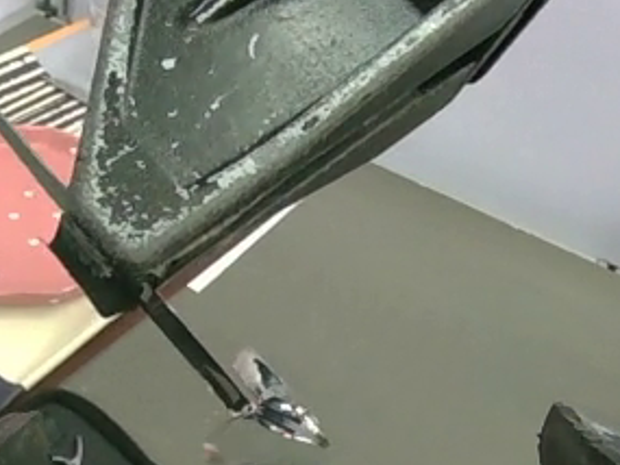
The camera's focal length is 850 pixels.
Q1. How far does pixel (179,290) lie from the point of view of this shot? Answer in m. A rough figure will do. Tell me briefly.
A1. Pixel (179,290) has a depth from the camera of 0.64 metres.

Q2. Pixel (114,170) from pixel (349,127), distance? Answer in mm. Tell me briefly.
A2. Pixel (114,170) and pixel (349,127) are 33 millimetres apart.

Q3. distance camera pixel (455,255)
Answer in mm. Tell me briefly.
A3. The z-distance from the camera to pixel (455,255) is 745 millimetres.

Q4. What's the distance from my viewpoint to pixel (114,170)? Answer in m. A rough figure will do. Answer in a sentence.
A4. From where the picture was taken, pixel (114,170) is about 0.10 metres away.

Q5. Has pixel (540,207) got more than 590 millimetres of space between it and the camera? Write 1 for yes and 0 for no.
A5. 1

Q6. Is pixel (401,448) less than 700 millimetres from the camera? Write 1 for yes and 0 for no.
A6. 1

